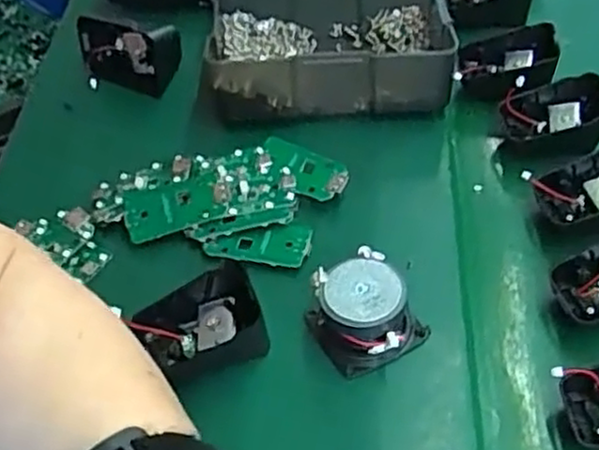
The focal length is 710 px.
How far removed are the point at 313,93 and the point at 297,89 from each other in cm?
1.1

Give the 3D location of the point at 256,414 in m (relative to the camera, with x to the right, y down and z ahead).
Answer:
(-0.022, 0.096, 0.351)

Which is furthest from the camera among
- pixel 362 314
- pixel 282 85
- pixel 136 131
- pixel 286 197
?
pixel 136 131

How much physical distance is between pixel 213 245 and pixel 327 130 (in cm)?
12.3

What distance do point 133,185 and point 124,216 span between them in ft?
0.087

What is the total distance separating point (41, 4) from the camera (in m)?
1.104

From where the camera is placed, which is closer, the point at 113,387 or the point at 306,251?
the point at 113,387

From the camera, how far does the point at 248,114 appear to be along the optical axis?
501 millimetres

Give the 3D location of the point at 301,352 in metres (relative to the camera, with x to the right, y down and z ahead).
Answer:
(0.001, 0.068, 0.374)

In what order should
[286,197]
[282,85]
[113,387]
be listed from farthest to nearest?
[282,85]
[286,197]
[113,387]

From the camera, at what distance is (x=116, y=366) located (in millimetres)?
277

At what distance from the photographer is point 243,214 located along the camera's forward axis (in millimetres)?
430

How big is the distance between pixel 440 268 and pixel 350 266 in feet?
0.206

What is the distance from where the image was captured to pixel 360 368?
14.19 inches

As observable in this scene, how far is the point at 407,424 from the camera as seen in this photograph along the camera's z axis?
1.116 ft

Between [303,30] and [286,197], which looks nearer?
[286,197]

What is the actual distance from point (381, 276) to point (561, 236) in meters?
0.125

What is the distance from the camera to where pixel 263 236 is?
42.5cm

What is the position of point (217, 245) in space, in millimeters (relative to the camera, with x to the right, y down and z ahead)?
(-48, 13, 424)

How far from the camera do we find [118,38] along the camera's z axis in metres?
0.546

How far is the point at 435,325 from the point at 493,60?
0.239 metres

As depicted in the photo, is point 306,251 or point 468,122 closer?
point 306,251

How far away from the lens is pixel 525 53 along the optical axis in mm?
506
